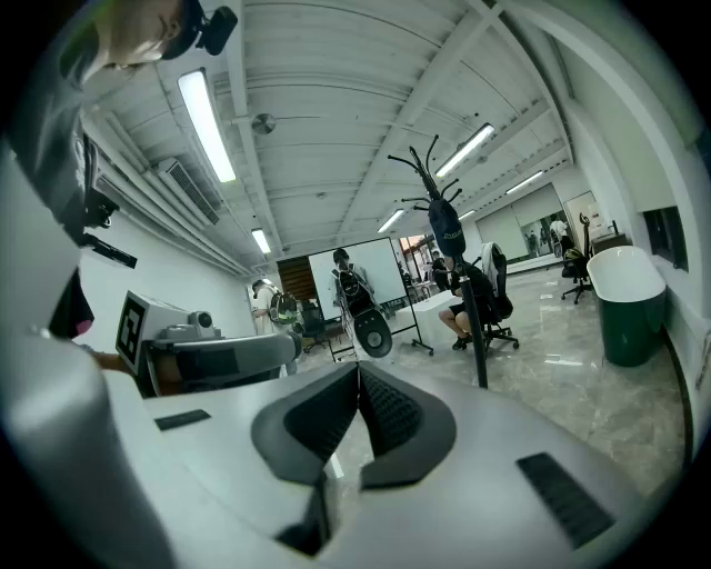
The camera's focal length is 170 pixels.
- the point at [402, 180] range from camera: 308.0 centimeters
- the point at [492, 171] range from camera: 307.3 centimeters
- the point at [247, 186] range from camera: 203.8 centimeters
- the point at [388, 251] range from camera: 243.4 centimeters
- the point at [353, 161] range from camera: 230.6 centimeters
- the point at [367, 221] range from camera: 473.5 centimeters
